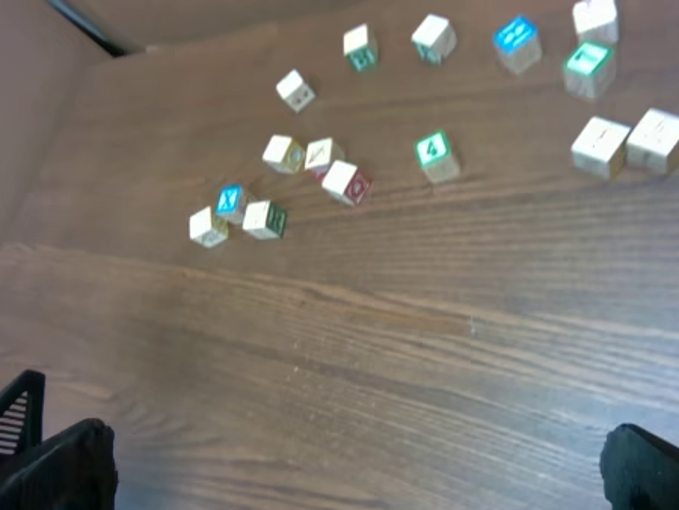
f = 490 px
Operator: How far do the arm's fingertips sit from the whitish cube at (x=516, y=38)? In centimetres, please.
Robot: The gap is 43.2 centimeters.
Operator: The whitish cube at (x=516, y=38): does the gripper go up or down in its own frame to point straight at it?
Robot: It's up.
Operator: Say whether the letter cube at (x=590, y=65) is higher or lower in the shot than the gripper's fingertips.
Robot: The letter cube at (x=590, y=65) is higher in the shot.
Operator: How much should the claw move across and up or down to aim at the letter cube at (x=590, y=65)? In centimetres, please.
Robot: That's 17.2 centimeters right and 5.8 centimeters up.
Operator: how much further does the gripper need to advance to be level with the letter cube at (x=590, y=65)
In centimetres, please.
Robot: Around 34.6 centimeters forward.
